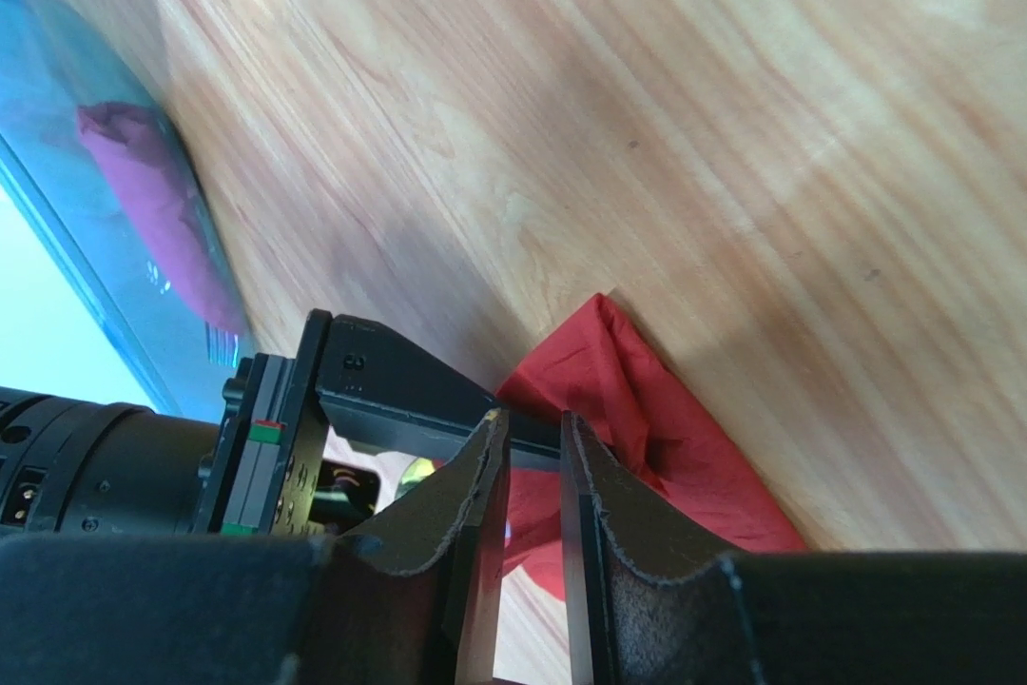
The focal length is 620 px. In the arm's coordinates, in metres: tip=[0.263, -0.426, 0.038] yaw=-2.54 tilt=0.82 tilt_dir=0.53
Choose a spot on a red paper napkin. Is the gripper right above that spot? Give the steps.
Red paper napkin: at (591, 372)
Going straight down, the gripper lands at: (583, 391)
Offset right in the image ≈ 0.001 m
Offset up in the image ≈ 0.008 m
Image right, in the arm's axes = (cos(yaw), sin(yaw)) = (cos(-2.54), sin(-2.54)) = (-0.824, -0.566)
Image up, in the arm's axes = (-sin(yaw), cos(yaw)) = (0.566, -0.824)
Move = offset right · image right + offset up · image up = 0.001 · (-0.824, -0.566) + 0.008 · (0.566, -0.824) = (0.004, -0.007) m
Goal = tip + move = (0.263, -0.426) + (0.004, -0.007) = (0.267, -0.433) m
Distance to move = √(0.004² + (-0.007)²) = 0.008 m
Lined up (within 0.02 m)? 0.008 < 0.02, so yes
